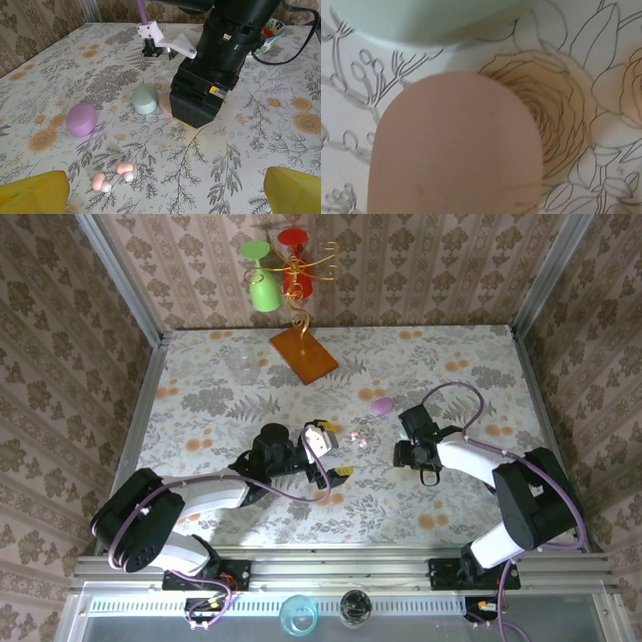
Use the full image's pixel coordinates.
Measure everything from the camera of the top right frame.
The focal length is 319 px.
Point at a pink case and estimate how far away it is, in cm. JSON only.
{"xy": [452, 186], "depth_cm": 6.6}
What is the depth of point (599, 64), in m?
0.091
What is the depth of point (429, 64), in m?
0.094
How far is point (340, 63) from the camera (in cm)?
9.6
